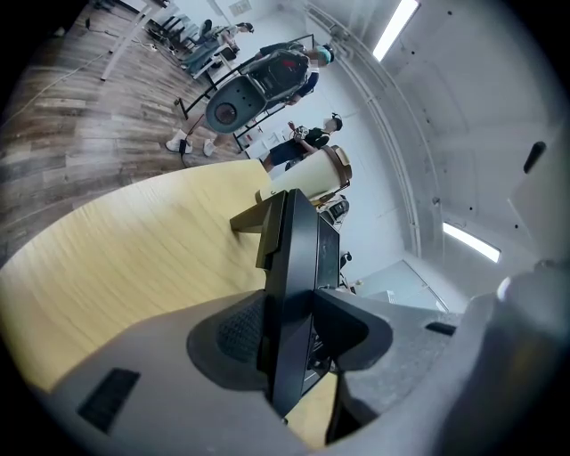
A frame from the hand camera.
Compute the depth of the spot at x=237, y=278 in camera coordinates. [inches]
Somewhere near 5.6 inches.
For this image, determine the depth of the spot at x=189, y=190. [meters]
Roughly 0.127 meters from the viewpoint.
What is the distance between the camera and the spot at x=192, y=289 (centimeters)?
Its depth is about 9.1 centimeters.
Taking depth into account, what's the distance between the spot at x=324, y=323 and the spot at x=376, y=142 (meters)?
Roughly 3.639 meters in a straight line.
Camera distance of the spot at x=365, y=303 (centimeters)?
Close to 7.4 centimeters.
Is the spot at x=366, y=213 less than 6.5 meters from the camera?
Yep
